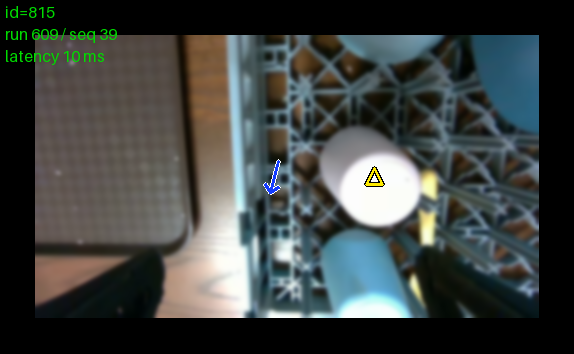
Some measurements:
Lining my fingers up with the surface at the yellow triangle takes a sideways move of 0.06 meters to the right.
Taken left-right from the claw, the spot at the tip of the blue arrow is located 0.02 meters to the left.
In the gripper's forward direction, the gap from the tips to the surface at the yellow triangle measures 0.09 meters.
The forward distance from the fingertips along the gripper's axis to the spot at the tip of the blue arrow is 0.20 meters.
